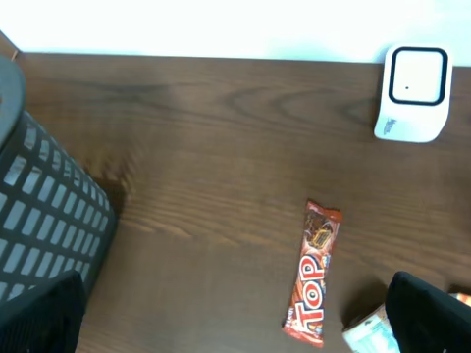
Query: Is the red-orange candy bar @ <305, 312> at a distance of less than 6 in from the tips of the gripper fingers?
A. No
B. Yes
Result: A
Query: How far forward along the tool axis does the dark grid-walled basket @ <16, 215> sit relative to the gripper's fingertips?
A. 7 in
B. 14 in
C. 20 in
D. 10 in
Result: A
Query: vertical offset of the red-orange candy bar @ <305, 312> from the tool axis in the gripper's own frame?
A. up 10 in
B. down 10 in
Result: B
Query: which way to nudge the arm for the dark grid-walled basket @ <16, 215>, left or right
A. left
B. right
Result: A
